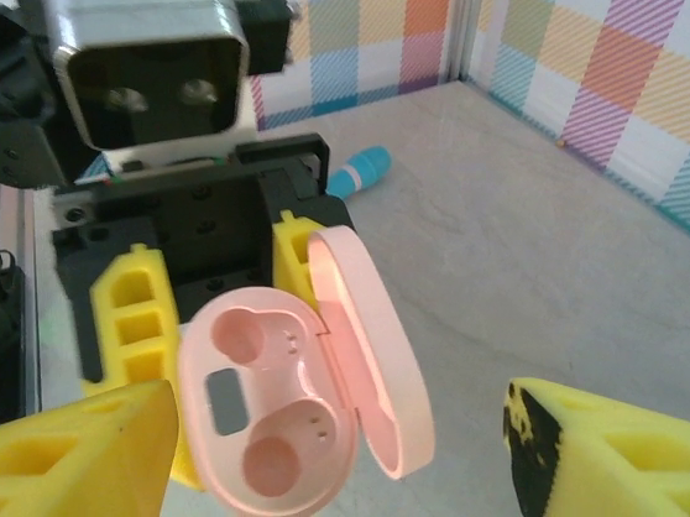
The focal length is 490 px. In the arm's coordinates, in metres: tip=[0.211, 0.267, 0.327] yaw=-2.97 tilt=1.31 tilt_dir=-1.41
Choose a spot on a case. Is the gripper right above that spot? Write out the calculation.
Case: pixel (281, 380)
Going straight down, the gripper lands at: (336, 471)
Gap right in the picture ≈ -0.014 m
Gap up in the picture ≈ 0.020 m
Picture right, in the arm's axes = (cos(yaw), sin(yaw)) = (cos(-2.97), sin(-2.97)) = (-0.985, -0.171)
Picture up, in the arm's axes = (-sin(yaw), cos(yaw)) = (0.171, -0.985)
Move = gap right × picture right + gap up × picture up = -0.014 × (-0.985, -0.171) + 0.020 × (0.171, -0.985) = (0.017, -0.017) m
Target = tip + move = (0.211, 0.267) + (0.017, -0.017) = (0.228, 0.250) m
Distance to move = √(0.017² + (-0.017)²) = 0.024 m
Lined up (within 0.02 m)? 0.024 ≥ 0.02, so no
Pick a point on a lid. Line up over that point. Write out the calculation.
Lid: pixel (377, 361)
Going straight down, the gripper lands at: (336, 471)
Gap right in the picture ≈ 0.007 m
Gap up in the picture ≈ 0.006 m
Picture right, in the arm's axes = (cos(yaw), sin(yaw)) = (cos(-2.97), sin(-2.97)) = (-0.985, -0.171)
Picture up, in the arm's axes = (-sin(yaw), cos(yaw)) = (0.171, -0.985)
Move = gap right × picture right + gap up × picture up = 0.007 × (-0.985, -0.171) + 0.006 × (0.171, -0.985) = (-0.006, -0.007) m
Target = tip + move = (0.211, 0.267) + (-0.006, -0.007) = (0.205, 0.260) m
Distance to move = √((-0.006)² + (-0.007)²) = 0.009 m
Already lined up (within 0.02 m)? 0.009 < 0.02, so yes
